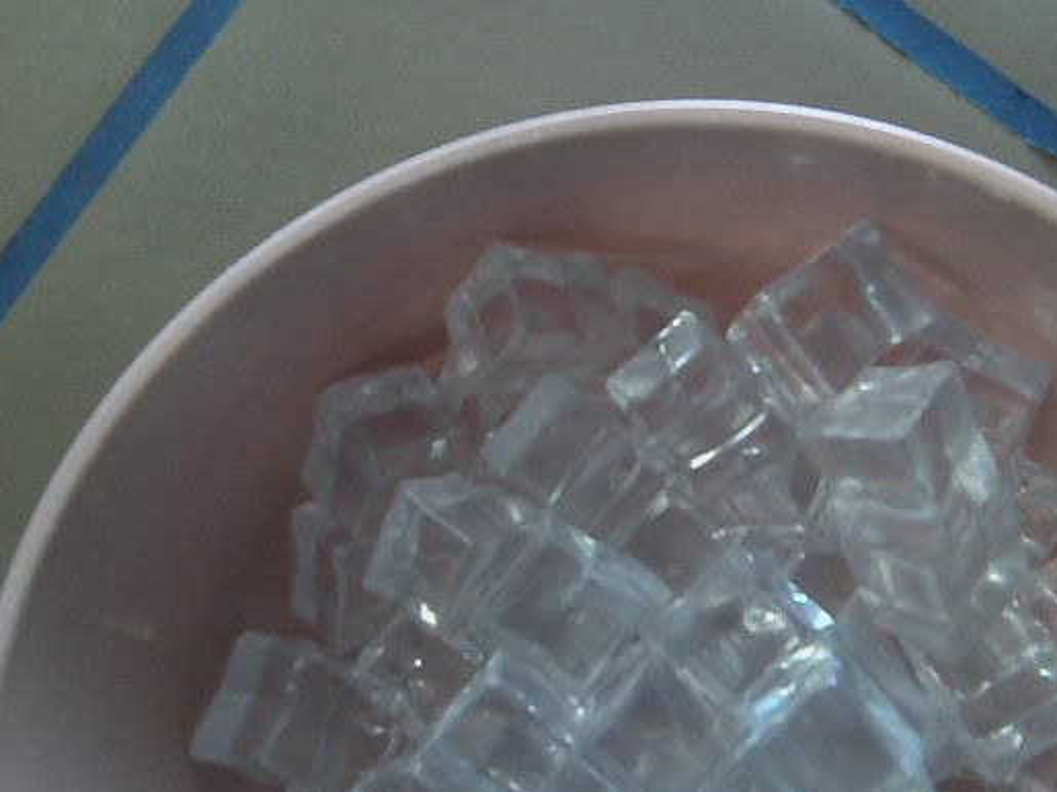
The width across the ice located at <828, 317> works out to 2 cm.
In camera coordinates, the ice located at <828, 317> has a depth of 16 cm.
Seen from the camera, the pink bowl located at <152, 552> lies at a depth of 15 cm.
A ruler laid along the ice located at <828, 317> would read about 3 cm.
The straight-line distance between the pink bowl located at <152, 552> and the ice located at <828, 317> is 12 cm.
